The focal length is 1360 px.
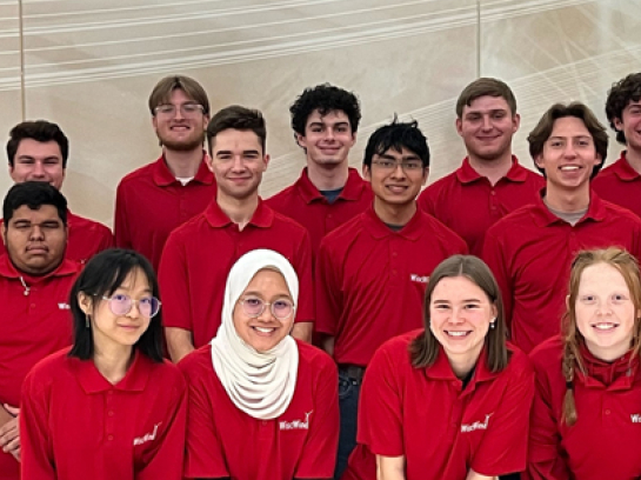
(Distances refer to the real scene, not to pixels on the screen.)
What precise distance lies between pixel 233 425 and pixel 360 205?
1348 mm

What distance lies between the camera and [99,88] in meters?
5.48

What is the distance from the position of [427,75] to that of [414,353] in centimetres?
223

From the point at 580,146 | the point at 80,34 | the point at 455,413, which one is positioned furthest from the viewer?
the point at 80,34

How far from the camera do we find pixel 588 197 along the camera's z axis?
4233mm

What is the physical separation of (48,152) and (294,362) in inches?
57.0

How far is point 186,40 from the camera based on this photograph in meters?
5.51

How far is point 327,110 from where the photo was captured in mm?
4597

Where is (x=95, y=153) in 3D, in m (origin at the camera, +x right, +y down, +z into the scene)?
(-0.89, -0.34, 5.48)

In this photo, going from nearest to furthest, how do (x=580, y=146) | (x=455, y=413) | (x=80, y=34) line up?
(x=455, y=413) < (x=580, y=146) < (x=80, y=34)

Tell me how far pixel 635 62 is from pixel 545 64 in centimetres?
37

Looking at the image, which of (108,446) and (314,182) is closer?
(108,446)

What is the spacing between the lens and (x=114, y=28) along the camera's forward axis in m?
5.49

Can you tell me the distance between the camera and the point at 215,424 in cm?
354

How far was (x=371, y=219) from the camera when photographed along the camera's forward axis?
431 cm

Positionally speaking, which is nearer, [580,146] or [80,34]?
[580,146]

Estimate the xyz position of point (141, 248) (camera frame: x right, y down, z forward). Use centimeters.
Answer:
(-64, 3, 488)

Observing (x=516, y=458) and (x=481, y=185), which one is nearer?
(x=516, y=458)

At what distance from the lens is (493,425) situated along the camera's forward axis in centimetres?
349

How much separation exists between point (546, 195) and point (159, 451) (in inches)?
59.5

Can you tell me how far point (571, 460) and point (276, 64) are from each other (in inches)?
97.3

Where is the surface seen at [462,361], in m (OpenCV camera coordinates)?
(0.37, 0.31, 3.49)

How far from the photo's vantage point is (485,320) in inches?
136
